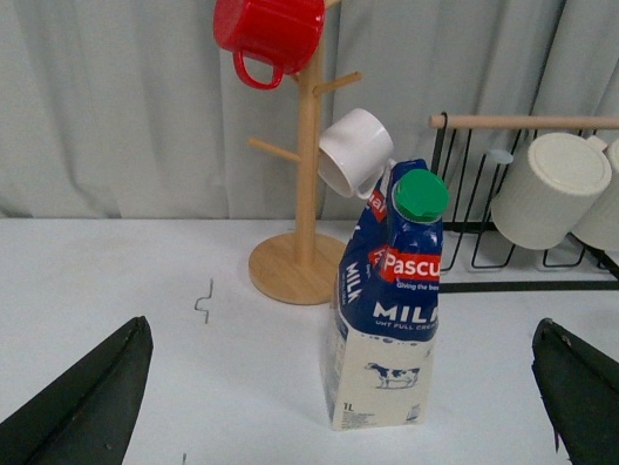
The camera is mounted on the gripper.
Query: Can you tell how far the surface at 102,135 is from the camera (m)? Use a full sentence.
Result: Along the camera's viewing axis, the surface at 102,135 is 0.529m out.
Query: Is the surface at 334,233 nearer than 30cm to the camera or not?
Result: Nope
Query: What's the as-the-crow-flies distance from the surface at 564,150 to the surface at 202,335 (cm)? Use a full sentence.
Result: The surface at 564,150 and the surface at 202,335 sit about 38.6cm from each other.
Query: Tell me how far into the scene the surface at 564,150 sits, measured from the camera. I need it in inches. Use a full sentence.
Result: In this image, the depth of the surface at 564,150 is roughly 17.5in.
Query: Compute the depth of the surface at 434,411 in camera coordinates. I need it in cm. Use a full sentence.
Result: The distance from the camera to the surface at 434,411 is 39.1cm.
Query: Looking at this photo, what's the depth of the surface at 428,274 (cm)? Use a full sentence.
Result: The distance between the lens and the surface at 428,274 is 27.4cm.
